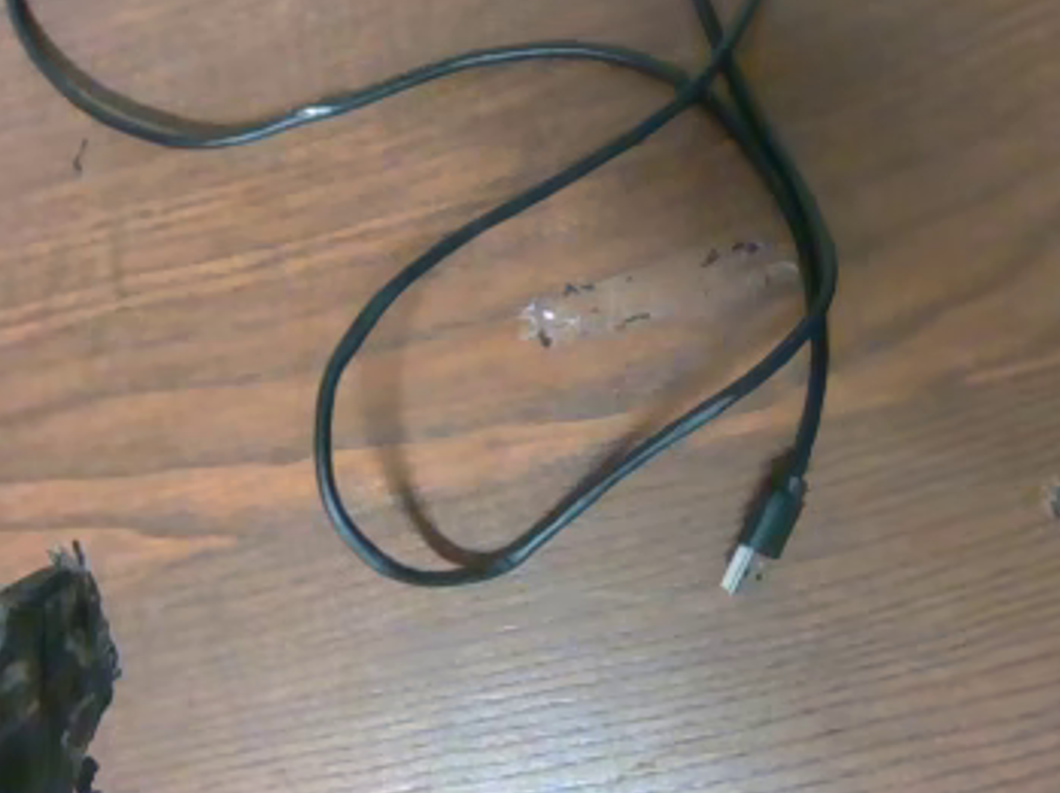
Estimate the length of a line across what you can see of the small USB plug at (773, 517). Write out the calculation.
Actual size ≈ 3.5 cm
Edge pixels: (736, 593), (794, 476)
Size in pixels = √((794 - 736)² + (593 - 476)²) = 131 px
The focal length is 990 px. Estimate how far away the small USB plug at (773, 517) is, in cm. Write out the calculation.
Depth = focal length · actual size / size in pixels = 990 · 3.5 / 131 = 26.5 cm
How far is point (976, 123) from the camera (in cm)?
28.6
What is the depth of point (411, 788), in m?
0.268
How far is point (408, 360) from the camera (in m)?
0.296
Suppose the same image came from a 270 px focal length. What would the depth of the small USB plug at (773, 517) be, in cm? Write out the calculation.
Depth = focal length · actual size / size in pixels = 270 · 3.5 / 131 = 7.2 cm
